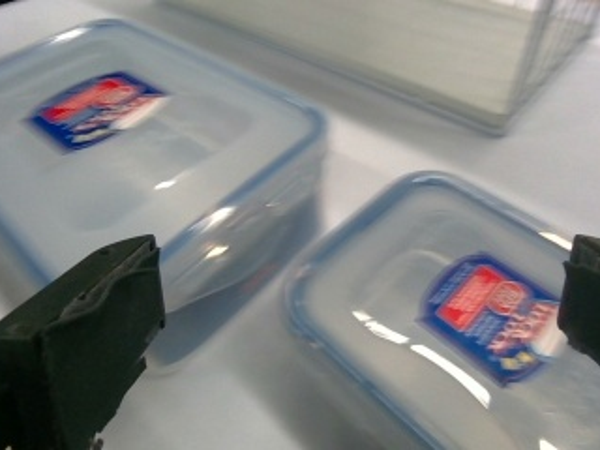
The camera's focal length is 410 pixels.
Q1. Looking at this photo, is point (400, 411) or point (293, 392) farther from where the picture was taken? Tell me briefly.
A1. Point (293, 392), I'd say.

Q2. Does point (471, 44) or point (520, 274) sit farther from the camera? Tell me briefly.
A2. My answer is point (471, 44).

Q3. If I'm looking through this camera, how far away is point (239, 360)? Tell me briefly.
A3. Roughly 178 mm.

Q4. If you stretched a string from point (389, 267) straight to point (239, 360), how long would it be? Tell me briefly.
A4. Estimated: 82 mm.

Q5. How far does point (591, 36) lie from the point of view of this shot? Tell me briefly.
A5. Point (591, 36) sits about 308 mm away.

